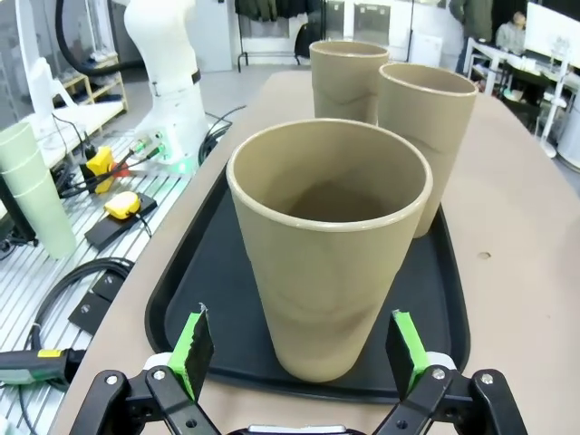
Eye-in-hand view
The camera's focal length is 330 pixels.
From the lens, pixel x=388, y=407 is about twenty centimetres away.
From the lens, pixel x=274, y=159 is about seventeen centimetres away.
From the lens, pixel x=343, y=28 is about three hundred thirty-five centimetres away.
